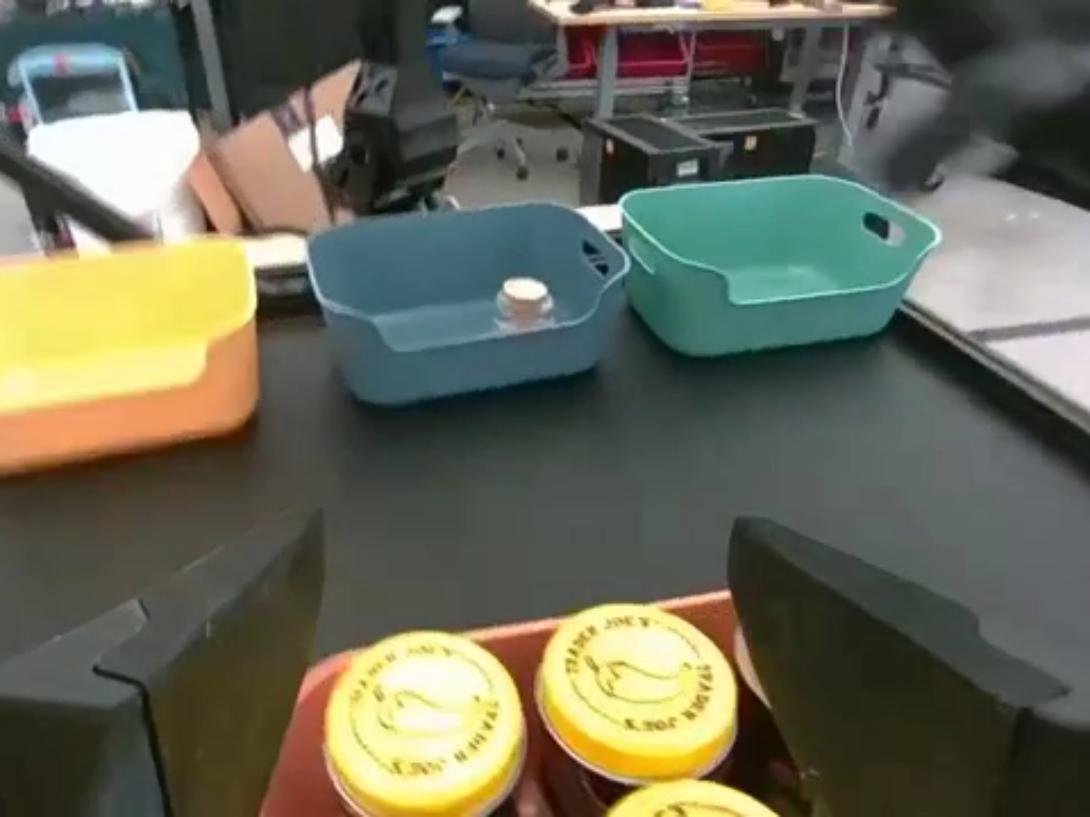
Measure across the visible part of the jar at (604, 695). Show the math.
Actual size ≈ 5.0 cm
Edges: (534, 695), (736, 695)
Apparent size = 736 − 534 = 202 px
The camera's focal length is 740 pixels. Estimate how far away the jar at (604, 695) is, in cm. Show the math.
Depth = focal length × actual size / apparent size = 740 × 5.0 / 202 = 18.3 cm
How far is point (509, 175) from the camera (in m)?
3.448
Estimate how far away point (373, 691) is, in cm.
18.5
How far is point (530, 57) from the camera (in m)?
3.365
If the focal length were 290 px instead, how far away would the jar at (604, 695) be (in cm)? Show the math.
Depth = focal length × actual size / apparent size = 290 × 5.0 / 202 = 7.2 cm
